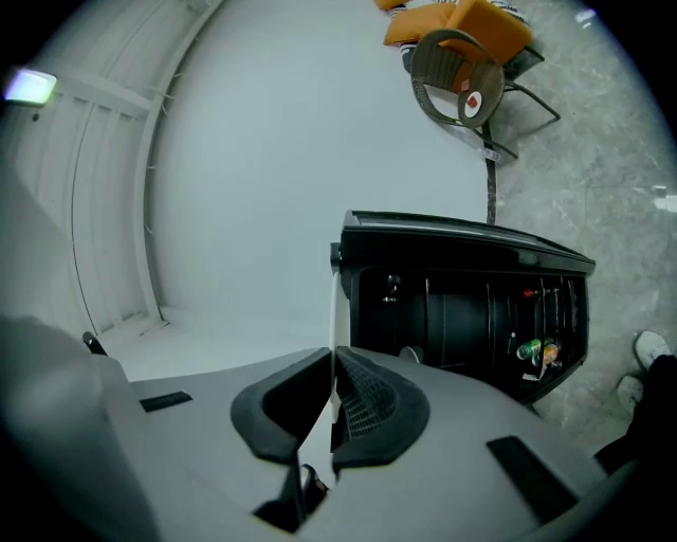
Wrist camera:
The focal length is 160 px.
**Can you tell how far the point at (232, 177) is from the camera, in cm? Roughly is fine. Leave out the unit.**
77

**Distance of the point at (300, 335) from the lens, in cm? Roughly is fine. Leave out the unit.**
98

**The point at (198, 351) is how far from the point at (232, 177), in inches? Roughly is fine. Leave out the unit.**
46

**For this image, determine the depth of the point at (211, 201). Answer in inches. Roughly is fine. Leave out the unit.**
32

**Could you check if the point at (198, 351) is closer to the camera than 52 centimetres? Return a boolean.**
False

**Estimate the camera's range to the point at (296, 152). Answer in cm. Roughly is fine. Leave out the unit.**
73

